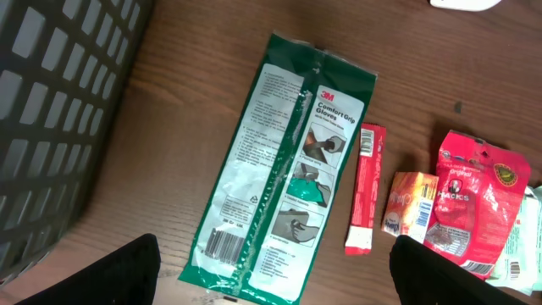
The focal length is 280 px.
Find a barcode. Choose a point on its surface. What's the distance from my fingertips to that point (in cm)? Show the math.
Where the fingertips would meet: pixel (270, 250), depth ≈ 9.5 cm
Barcode: pixel (224, 244), depth ≈ 30.0 cm
Ahead = object depth − fingertip depth = 30.0 − 9.5 = 20.5 cm
Right of the fingertips ≈ -5.2 cm
Down from the fingertips ≈ 6.6 cm
Distance = √(ahead² + right² + down²) = √(20.5² + (-5.2)² + 6.6²) = 22.2 cm
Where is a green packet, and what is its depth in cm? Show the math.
Position in the image: (262, 225)
Edges: (227, 155), (334, 195)
Apparent size = √((334 − 227)² + (195 − 155)²) = 114 px
Real size ≈ 13.1 cm
Depth = focal length × real size / apparent size = 280 × 13.1 / 114 = 32.2 cm
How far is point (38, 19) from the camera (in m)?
0.152
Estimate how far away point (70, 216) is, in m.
0.266
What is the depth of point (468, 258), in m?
0.307
